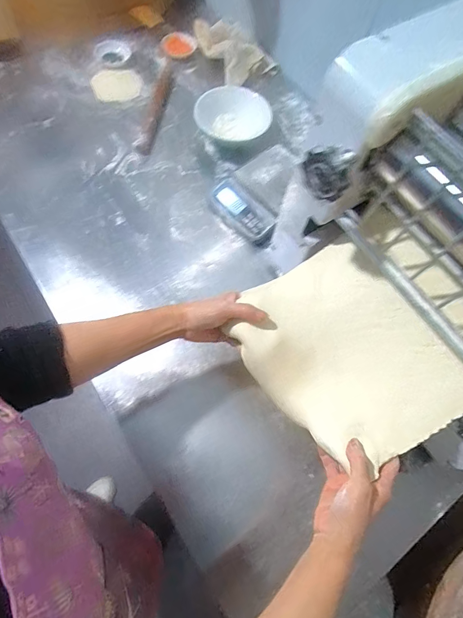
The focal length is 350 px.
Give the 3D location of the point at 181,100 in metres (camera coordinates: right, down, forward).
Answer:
(-0.134, -0.564, 0.959)

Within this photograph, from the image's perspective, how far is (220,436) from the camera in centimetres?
59.8

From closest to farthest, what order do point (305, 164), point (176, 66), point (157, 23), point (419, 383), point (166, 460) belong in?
point (305, 164) → point (419, 383) → point (166, 460) → point (176, 66) → point (157, 23)

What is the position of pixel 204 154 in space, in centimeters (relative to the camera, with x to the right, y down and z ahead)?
(-6.7, -38.1, 87.1)

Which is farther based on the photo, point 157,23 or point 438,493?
point 157,23

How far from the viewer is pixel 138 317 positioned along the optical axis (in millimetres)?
472

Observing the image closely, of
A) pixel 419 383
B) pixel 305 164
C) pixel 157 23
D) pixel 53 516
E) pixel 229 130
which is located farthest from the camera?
pixel 157 23

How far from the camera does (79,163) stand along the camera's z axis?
0.83 meters

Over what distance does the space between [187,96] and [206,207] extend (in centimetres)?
40.1

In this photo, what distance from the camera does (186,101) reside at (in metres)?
0.96

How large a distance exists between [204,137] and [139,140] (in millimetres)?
163

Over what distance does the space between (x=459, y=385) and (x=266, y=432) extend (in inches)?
11.79

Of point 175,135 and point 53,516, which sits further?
point 175,135

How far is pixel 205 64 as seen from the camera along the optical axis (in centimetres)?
103.3

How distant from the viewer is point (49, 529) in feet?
0.82

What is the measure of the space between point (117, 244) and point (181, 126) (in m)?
0.40

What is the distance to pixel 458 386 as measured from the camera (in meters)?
0.46

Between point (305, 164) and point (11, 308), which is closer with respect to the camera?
point (305, 164)

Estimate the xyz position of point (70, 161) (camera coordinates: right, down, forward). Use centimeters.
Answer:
(-37.9, -34.7, 83.3)

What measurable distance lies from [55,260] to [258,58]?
32.76 inches

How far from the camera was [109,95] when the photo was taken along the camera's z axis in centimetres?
101.6

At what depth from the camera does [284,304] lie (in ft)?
1.74

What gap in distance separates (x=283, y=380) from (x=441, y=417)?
0.689ft
